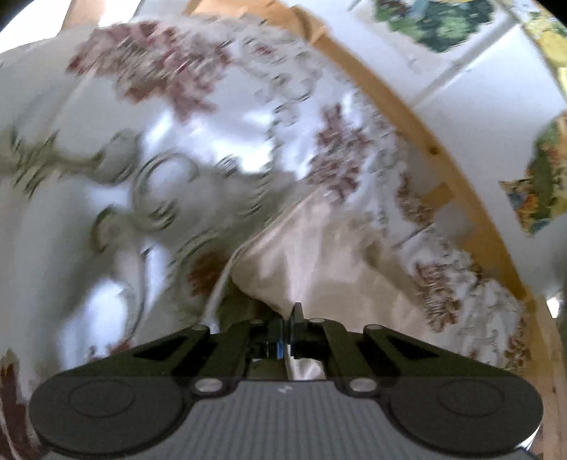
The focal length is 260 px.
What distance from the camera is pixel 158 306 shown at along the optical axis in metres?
0.15

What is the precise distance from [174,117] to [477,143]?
710 millimetres

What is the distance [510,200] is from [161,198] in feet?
2.75

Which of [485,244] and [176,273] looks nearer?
[176,273]

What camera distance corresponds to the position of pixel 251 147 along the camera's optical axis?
252 mm

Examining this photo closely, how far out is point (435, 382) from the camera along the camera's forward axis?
0.05 metres

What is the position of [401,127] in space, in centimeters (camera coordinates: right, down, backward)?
(27.3, -27.7, -53.6)

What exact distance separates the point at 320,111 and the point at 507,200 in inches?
24.95

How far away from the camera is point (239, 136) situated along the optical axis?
0.778ft

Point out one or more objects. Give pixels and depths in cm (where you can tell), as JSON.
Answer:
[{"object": "wooden bed rail", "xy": [417, 126], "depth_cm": 52.2}, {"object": "pale beige garment", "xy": [312, 254]}, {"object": "white floral bedspread", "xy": [149, 167], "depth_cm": 14.8}]

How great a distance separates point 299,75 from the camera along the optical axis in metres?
0.32

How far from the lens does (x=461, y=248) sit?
61.7 cm

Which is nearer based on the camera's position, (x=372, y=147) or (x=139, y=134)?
(x=139, y=134)

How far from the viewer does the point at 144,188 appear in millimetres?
146

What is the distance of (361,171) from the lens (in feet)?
1.43

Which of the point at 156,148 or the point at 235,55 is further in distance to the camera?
the point at 235,55

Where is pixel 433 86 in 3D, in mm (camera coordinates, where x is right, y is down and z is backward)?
(371, -399, -497)

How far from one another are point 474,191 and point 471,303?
0.29 meters
